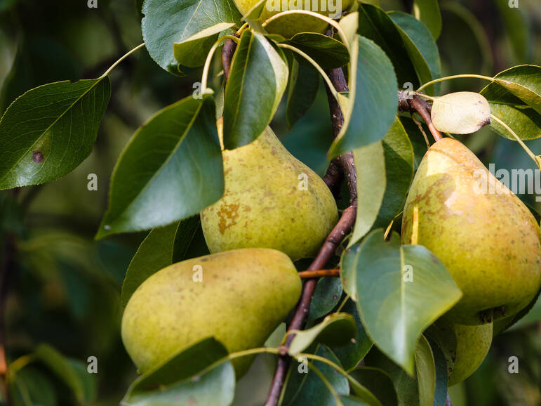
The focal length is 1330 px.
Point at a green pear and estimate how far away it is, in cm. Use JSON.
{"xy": [474, 232], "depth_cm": 58.0}
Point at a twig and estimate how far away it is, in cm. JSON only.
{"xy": [307, 288], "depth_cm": 59.3}
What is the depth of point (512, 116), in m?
0.670
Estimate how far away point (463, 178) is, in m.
0.600
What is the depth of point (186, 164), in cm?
56.1
